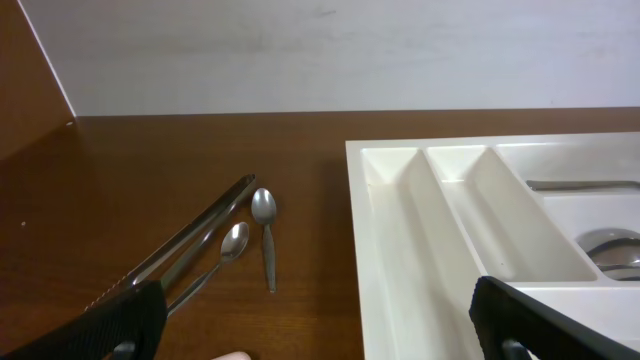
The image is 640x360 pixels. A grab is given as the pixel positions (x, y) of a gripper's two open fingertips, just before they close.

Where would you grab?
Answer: [[249, 209], [280, 217]]

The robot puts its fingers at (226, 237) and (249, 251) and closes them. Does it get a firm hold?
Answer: Yes

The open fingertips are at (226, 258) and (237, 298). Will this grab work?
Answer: No

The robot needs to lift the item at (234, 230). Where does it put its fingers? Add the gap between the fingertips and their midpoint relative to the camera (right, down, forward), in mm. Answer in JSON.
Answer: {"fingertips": [[221, 261], [253, 227]], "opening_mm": 53, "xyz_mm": [-86, 65, 337]}

